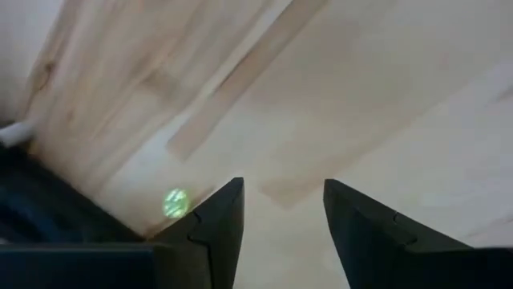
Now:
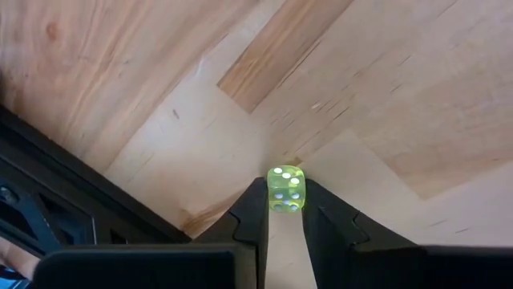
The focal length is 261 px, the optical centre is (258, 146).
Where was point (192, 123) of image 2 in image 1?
[151, 167]
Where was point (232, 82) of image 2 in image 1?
[172, 146]
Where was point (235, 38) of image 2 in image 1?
[172, 125]
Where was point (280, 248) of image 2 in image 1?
hidden
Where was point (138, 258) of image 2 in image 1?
on the gripper
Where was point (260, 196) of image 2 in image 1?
on the gripper
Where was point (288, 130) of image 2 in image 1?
[205, 171]
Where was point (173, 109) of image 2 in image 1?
[139, 159]
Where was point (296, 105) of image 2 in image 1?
[208, 158]
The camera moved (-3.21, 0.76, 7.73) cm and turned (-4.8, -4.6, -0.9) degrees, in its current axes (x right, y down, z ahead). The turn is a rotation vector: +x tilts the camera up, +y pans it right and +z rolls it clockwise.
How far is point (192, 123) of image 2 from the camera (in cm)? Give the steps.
Same point in image 1: (151, 167)
Lens distortion: small
Corrected for the turn = (151, 167) rotated by (4.8, 4.6, 0.9) degrees = (175, 143)
Disparity in y = 143 - 123 = 20 px
Pixels from centre = 143 - 146 = -3 px
Depth = (focal length × move down - pixels from centre × move ahead) / disparity = (261 × 0.76 - (-3) × 7.73) / 20 = (198.36 - (-23.19)) / 20 = 221.55 / 20 = 11.1 cm
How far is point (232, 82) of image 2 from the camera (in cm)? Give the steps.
Same point in image 1: (172, 146)
Lens distortion: small
Corrected for the turn = (172, 146) rotated by (4.8, 4.6, 0.9) degrees = (195, 123)
Disparity in y = 123 - 82 = 41 px
Pixels from centre = 123 - 146 = -23 px
Depth = (focal length × move down - pixels from centre × move ahead) / disparity = (261 × 0.76 - (-23) × 7.73) / 41 = (198.36 - (-177.79)) / 41 = 376.15 / 41 = 9.2 cm
